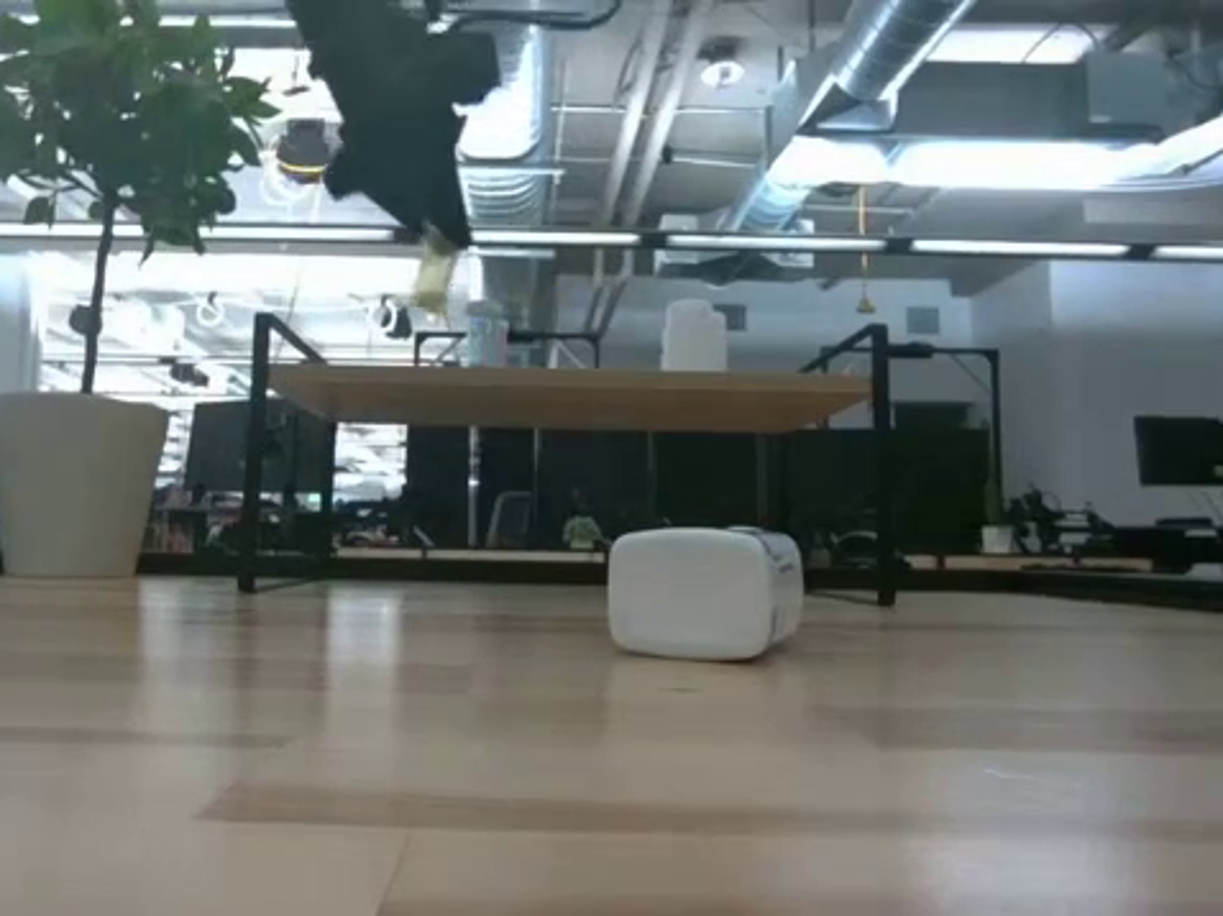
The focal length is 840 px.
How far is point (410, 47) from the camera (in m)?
0.521
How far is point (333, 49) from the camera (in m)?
0.502
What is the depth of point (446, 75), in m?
0.454
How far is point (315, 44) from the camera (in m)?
0.509
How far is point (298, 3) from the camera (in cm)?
50.5
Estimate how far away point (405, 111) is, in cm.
45.3
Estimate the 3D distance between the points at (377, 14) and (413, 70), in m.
0.091
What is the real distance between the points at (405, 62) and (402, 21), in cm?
9.2
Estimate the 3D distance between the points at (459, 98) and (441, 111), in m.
0.076
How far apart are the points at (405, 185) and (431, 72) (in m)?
0.081
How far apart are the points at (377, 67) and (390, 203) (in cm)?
8.2
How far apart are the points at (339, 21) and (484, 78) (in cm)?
10.7
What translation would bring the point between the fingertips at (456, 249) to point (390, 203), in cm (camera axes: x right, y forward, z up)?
-4.4, -0.5, 2.9
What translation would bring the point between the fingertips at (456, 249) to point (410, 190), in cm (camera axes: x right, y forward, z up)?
-2.6, -3.7, 2.7
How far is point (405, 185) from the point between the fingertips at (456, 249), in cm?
5.7
